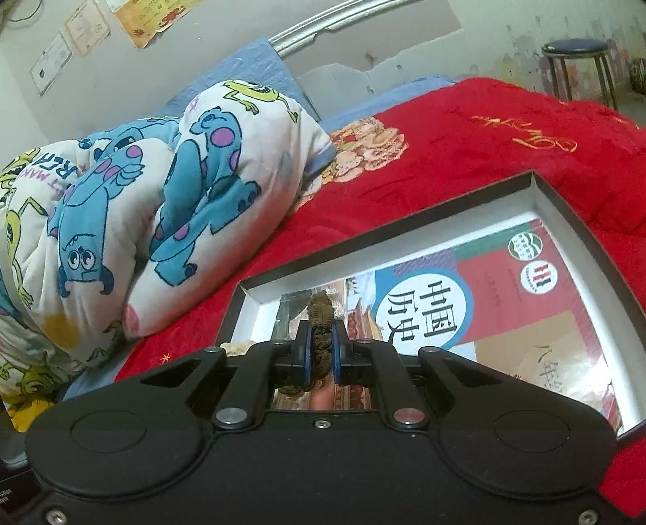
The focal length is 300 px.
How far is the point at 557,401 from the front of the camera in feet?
0.163

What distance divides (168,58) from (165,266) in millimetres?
975

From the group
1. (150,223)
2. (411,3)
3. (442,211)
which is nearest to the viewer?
(442,211)

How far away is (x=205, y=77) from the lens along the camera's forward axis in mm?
916

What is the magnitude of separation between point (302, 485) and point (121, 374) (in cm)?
45.2

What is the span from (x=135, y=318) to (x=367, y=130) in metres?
0.574

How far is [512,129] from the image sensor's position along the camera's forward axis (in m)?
0.318

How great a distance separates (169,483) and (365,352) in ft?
0.246

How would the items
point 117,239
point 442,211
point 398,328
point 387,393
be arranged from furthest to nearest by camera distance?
point 117,239 > point 442,211 > point 398,328 > point 387,393

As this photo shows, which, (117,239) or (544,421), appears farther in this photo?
(117,239)

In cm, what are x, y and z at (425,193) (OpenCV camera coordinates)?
(11.9, -7.9, 32.9)

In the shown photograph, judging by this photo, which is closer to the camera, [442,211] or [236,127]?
[442,211]

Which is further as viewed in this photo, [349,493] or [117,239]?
[117,239]

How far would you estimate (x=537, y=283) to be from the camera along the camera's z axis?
0.572 feet

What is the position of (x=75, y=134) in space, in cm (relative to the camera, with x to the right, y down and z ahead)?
(-114.4, -57.8, 94.4)

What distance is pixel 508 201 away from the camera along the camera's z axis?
8.78 inches

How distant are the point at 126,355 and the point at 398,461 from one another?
0.574 metres

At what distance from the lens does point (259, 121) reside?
1.364 feet

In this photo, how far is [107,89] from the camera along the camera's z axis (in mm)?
867

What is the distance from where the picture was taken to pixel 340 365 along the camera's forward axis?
0.094 meters

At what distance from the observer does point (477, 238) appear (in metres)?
0.234

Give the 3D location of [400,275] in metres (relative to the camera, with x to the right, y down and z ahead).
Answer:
(0.067, 0.011, 0.255)
